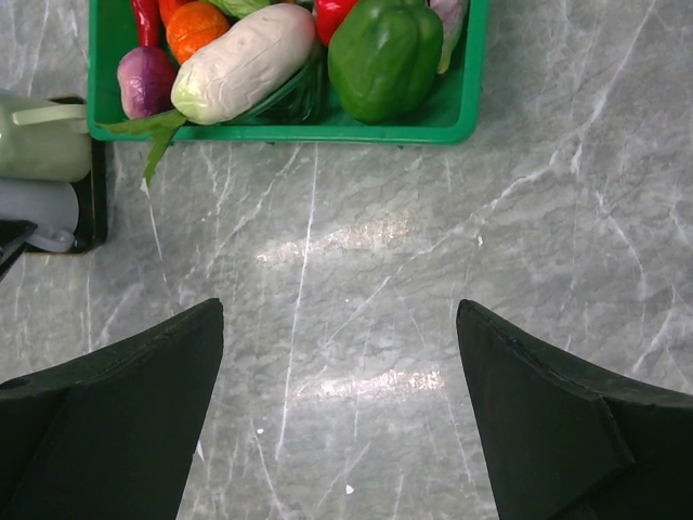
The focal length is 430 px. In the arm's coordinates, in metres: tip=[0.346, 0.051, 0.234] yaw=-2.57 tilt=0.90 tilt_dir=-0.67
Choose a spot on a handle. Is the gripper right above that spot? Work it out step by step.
Handle: pixel (59, 113)
Where the gripper would land: (453, 269)
Offset right in the picture: about -0.375 m
Offset up in the picture: about 0.152 m
Picture right, in the arm's axes = (cos(yaw), sin(yaw)) = (cos(-2.57), sin(-2.57)) = (-0.841, -0.541)
Picture up, in the arm's axes = (-sin(yaw), cos(yaw)) = (0.541, -0.841)
Move = offset right * picture right + offset up * picture up = -0.375 * (-0.841, -0.541) + 0.152 * (0.541, -0.841) = (0.398, 0.075) m
Target = tip + move = (0.346, 0.051) + (0.398, 0.075) = (0.744, 0.126) m
Length of the move = sqrt(0.398^2 + 0.075^2) = 0.405 m
Lined up (within 0.02 m)? 0.405 >= 0.02, so no
